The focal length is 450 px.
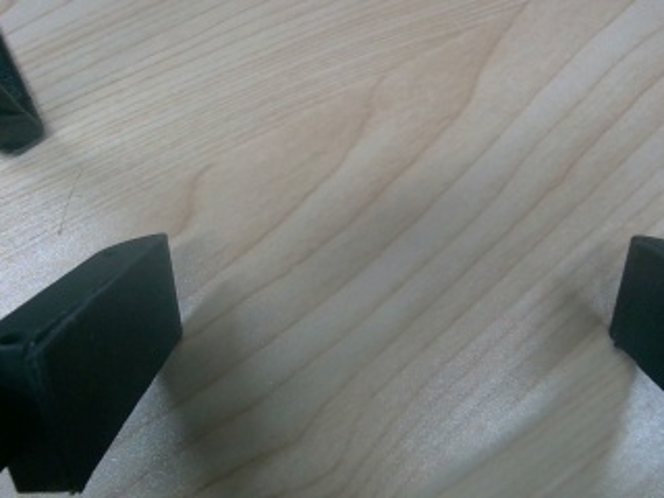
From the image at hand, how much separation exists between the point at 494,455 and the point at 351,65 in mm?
117

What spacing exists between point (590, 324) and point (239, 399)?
0.282ft

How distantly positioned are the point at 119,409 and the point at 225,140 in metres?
0.083

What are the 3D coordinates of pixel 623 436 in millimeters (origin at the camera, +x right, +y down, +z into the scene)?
(65, 42, 96)

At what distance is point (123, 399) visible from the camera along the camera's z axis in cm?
7.3

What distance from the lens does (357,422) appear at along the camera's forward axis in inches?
3.94

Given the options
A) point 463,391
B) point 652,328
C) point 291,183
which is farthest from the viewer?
point 291,183

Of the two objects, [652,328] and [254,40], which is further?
[254,40]

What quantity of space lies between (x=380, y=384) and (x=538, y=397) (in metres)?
0.036

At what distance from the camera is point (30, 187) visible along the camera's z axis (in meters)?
0.127

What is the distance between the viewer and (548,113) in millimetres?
133

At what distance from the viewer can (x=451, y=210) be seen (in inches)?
4.75

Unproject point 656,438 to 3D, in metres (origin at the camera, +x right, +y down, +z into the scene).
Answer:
(0.073, 0.043, 0.096)

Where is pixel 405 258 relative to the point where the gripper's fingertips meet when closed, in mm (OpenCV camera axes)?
(2, 0, 5)

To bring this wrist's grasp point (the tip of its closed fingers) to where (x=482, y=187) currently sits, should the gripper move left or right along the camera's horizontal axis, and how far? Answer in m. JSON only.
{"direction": "right", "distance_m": 0.025}

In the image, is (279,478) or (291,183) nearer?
(279,478)

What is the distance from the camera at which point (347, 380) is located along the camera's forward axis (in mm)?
104

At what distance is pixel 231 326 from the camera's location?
11.0cm

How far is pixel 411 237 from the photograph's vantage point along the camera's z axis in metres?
0.118

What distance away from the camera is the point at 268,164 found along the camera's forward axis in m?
0.129

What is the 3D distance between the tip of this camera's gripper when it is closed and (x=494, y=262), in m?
0.026

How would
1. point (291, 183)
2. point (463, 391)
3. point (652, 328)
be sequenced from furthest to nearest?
point (291, 183) → point (463, 391) → point (652, 328)

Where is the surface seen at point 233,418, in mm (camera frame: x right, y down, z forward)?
(-22, 38, 102)

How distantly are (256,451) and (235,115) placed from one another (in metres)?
0.093

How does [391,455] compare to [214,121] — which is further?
[214,121]

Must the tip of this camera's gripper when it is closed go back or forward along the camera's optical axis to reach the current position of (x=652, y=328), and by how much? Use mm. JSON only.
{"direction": "back", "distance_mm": 32}
